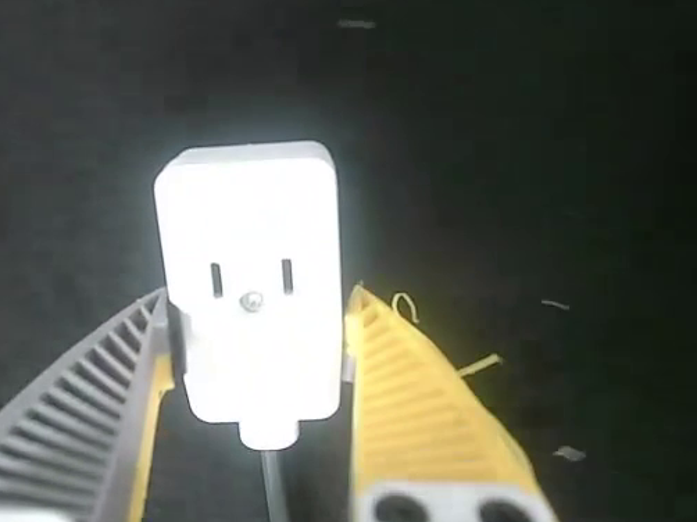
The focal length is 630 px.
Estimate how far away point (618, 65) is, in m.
0.11
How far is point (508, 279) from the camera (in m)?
0.13
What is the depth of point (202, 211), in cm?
11.1
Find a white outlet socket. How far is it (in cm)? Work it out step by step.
Position in the image: (246, 243)
Edges: (171, 303), (341, 292)
Apparent size = sqrt((341 - 171)^2 + (303 - 292)^2) = 170 px
Physical size: about 3.2 cm
Depth = focal length * physical size / apparent size = 630 * 3.2 / 170 = 11.9 cm
